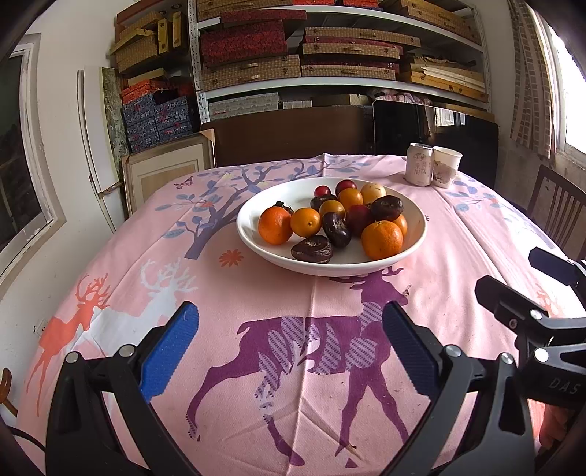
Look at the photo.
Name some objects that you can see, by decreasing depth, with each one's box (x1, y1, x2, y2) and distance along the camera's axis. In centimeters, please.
1. black television: [373, 100, 498, 189]; 97.0 cm
2. paper cup: [432, 146, 462, 188]; 38.0 cm
3. dark purple fruit: [310, 194, 337, 212]; 33.7 cm
4. orange fruit: [360, 182, 387, 204]; 33.7 cm
5. orange fruit: [338, 188, 363, 211]; 32.2 cm
6. orange fruit: [319, 200, 345, 218]; 29.1 cm
7. orange fruit: [258, 206, 293, 245]; 26.3 cm
8. orange fruit: [393, 214, 408, 237]; 25.2 cm
9. orange fruit: [290, 208, 321, 238]; 25.1 cm
10. white bowl: [237, 177, 427, 277]; 24.7 cm
11. dark purple fruit: [322, 212, 352, 248]; 24.5 cm
12. dark purple fruit: [370, 195, 404, 222]; 23.9 cm
13. dark purple fruit: [291, 235, 333, 264]; 23.3 cm
14. orange fruit: [361, 220, 403, 260]; 21.8 cm

